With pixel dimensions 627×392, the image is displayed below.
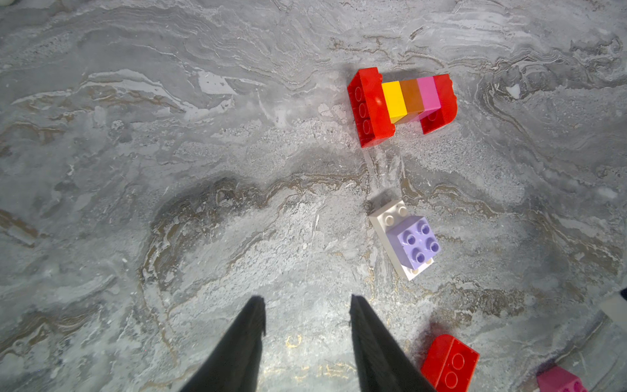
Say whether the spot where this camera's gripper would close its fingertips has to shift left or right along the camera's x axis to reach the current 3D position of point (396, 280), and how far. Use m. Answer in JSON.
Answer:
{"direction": "right", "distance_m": 0.089}

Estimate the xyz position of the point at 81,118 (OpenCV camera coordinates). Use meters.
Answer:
(-0.191, -0.053, 0.183)

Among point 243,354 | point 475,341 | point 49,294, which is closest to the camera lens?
point 243,354

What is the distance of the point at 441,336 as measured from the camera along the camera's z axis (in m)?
0.21

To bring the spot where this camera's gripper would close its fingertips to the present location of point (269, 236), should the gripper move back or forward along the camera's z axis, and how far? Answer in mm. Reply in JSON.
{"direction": "forward", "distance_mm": 107}

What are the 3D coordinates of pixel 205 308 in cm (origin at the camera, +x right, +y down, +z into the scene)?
(-8.8, 9.8, 18.7)

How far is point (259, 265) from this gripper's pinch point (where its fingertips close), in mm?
114

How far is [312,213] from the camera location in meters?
0.21

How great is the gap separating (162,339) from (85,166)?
14.8 cm

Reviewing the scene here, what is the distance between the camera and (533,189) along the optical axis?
0.865 feet

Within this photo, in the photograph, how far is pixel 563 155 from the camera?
278 mm

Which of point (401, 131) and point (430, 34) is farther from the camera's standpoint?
point (430, 34)

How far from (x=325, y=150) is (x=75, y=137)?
0.21m

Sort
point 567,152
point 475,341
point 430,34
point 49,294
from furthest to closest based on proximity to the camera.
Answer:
point 567,152 > point 430,34 > point 475,341 > point 49,294

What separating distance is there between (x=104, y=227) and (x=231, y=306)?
0.12 meters

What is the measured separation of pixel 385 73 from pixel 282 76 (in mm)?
114

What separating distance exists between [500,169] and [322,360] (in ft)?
0.91

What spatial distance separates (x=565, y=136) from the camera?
28.1 cm

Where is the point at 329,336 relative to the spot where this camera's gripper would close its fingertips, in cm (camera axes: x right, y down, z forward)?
(1.9, 8.1, 10.9)

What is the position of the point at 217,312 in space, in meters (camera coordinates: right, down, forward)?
(-0.078, 0.102, 0.189)

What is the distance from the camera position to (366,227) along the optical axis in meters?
0.22

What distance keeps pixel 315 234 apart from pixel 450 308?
0.16 meters

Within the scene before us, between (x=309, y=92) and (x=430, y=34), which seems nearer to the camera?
(x=309, y=92)

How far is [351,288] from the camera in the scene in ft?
0.69

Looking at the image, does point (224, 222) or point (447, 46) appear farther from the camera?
point (447, 46)

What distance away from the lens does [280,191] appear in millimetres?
208

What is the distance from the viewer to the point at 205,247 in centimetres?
19.1
